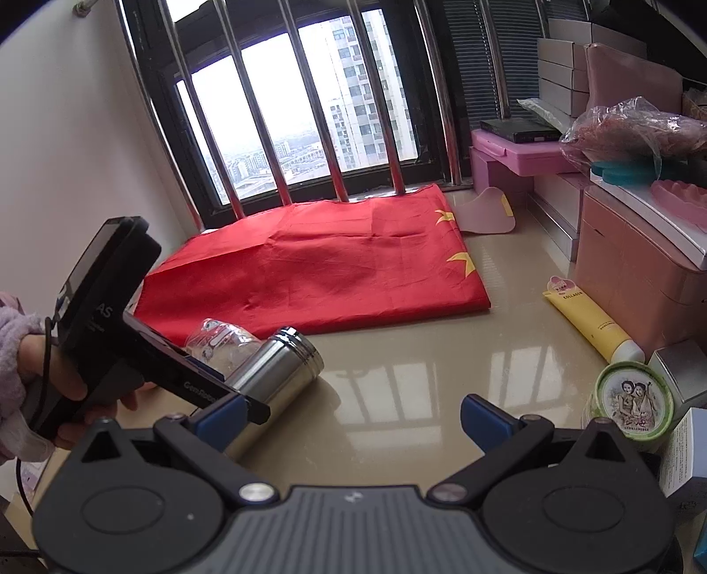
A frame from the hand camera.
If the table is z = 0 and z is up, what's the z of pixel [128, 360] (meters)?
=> 0.165 metres.
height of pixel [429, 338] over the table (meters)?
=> 0.000 metres.
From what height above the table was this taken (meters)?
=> 0.250 metres.
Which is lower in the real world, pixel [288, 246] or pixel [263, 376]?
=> Pixel [288, 246].
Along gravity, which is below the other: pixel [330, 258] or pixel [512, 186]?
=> Pixel [330, 258].
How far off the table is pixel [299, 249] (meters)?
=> 0.032 metres.
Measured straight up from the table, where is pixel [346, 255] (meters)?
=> 0.018 metres.
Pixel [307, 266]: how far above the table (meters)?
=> 0.017 metres.
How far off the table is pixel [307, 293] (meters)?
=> 0.000 metres.
